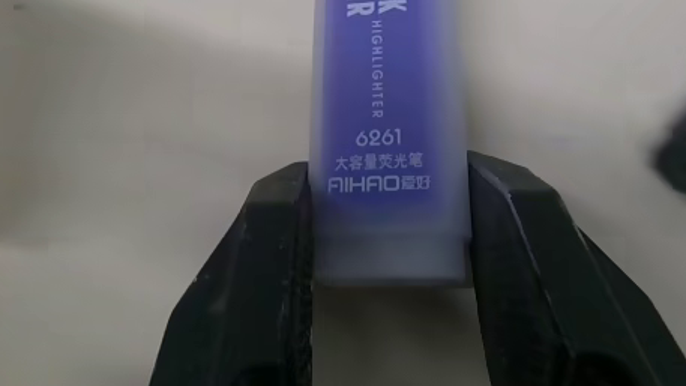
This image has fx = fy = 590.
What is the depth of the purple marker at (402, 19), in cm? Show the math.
Actual size ≈ 2.3 cm
Edges: (316, 23), (456, 18)
Size in pixels = √((456 - 316)² + (23 - 18)²) = 140 px
Depth = focal length · actual size / size in pixels = 590 · 2.3 / 140 = 9.7 cm
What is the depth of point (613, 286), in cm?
6.5
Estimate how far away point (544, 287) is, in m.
0.06
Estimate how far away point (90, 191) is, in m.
0.11
